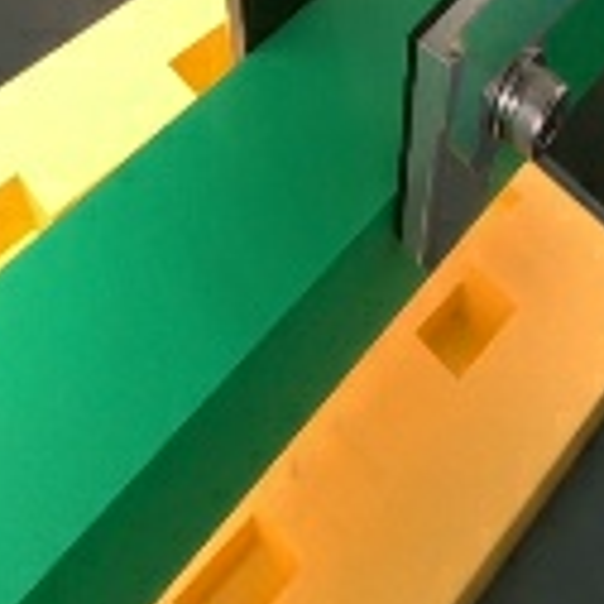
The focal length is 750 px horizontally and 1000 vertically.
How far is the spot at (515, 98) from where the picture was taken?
~4.2 in.
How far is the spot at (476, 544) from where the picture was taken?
~8.7 in.
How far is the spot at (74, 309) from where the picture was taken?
~4.5 in.
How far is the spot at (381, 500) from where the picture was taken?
~8.9 in.
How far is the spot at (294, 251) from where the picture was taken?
~4.8 in.
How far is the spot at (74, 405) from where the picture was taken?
~4.3 in.
